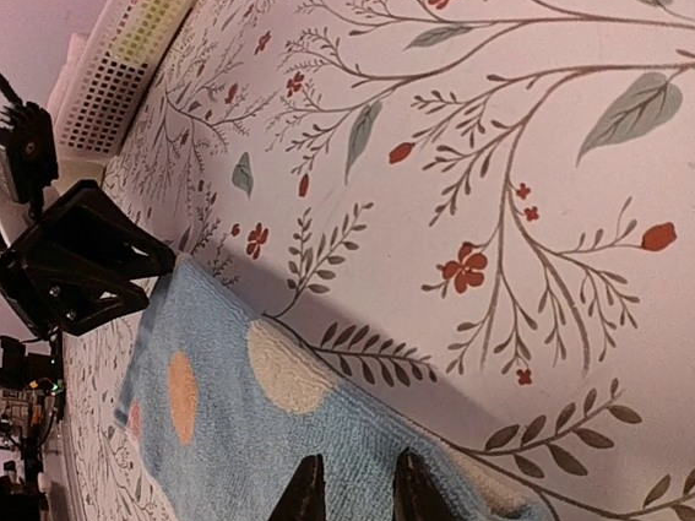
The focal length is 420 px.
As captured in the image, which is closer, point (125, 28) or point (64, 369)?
point (125, 28)

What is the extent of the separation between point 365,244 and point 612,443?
0.309 ft

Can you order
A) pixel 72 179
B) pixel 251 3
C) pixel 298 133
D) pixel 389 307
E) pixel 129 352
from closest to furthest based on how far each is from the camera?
pixel 389 307 < pixel 298 133 < pixel 251 3 < pixel 129 352 < pixel 72 179

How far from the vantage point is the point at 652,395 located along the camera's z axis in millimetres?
68

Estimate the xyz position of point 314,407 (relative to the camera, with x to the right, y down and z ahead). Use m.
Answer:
(-0.010, 0.045, 0.123)

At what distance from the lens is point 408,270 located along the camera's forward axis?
0.12 m

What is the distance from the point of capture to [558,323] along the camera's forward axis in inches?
3.42

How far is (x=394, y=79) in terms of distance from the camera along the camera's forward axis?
0.14 m

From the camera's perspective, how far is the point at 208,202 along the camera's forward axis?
0.24 metres

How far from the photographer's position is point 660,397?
0.217 feet

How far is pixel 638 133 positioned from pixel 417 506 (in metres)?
0.10

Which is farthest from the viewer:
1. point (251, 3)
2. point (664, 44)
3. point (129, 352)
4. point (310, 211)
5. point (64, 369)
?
point (64, 369)

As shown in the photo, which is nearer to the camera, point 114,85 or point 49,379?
point 114,85

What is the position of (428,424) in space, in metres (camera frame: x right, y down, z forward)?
(0.022, 0.044, 0.106)

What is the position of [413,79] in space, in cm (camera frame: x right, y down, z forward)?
(2.3, -6.4, 13.6)

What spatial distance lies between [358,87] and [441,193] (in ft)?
0.22

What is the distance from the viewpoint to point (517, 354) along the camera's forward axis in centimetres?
9.2

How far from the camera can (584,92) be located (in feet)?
0.30

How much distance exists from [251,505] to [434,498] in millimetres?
92

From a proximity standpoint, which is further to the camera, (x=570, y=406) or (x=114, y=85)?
(x=114, y=85)

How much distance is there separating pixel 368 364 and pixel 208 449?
3.49 inches

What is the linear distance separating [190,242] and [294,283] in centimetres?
11.6

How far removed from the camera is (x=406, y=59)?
14.1cm
